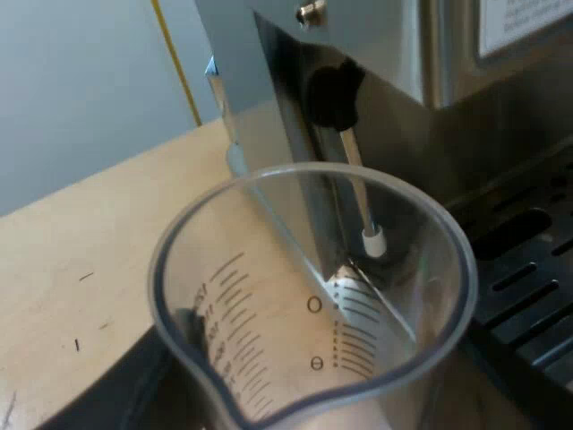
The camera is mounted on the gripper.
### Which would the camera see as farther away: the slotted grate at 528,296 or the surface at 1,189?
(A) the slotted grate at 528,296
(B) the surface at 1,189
B

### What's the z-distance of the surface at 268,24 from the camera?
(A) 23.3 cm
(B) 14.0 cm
A

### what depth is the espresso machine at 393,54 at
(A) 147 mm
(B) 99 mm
A

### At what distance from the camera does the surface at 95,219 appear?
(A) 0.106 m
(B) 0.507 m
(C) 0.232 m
B

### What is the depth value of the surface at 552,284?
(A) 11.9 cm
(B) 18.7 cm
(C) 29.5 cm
C

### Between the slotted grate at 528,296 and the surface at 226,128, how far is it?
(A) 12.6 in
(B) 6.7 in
A

